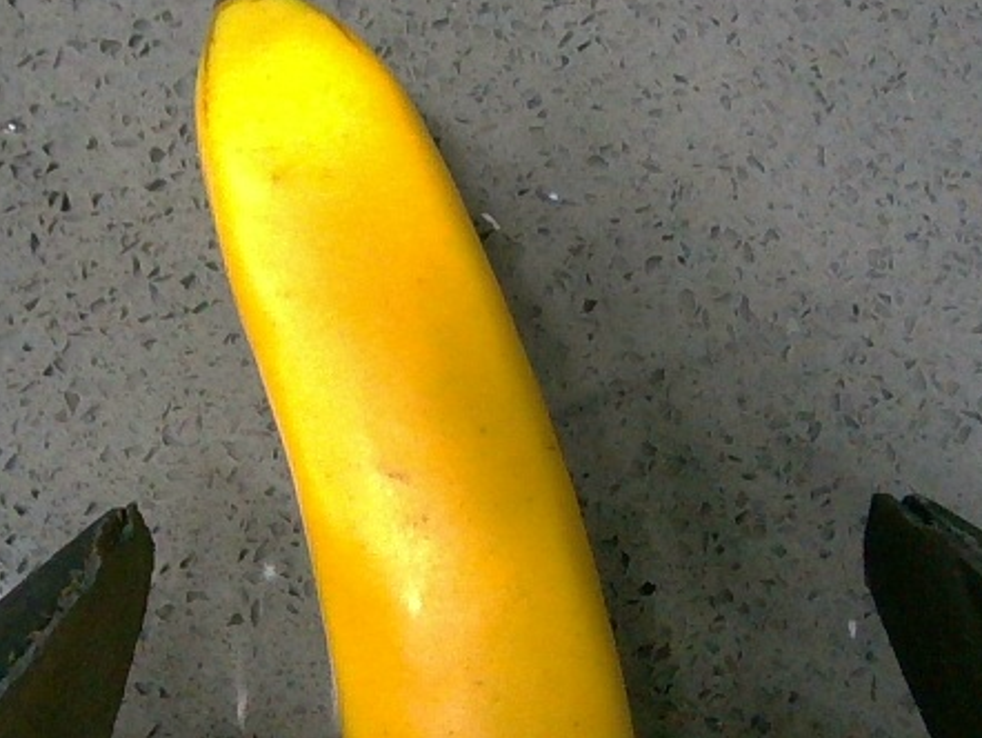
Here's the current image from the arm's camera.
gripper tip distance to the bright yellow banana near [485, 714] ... 0.02 m
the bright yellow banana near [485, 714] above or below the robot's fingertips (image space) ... below
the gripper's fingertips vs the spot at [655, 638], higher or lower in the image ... higher
